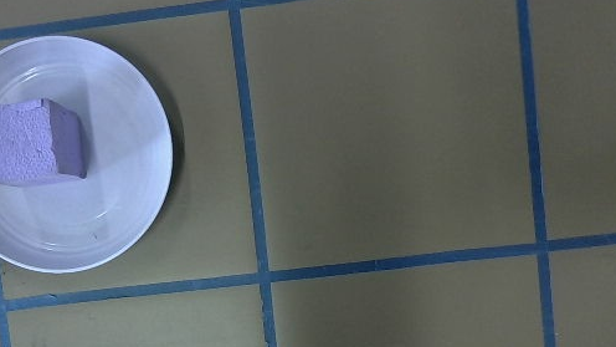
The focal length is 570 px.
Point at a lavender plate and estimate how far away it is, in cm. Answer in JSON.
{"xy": [131, 179], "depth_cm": 50.3}
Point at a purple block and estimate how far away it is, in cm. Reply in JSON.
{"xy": [31, 143], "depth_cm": 44.5}
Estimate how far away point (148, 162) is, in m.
0.50
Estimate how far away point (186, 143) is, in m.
0.51
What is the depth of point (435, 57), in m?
0.49
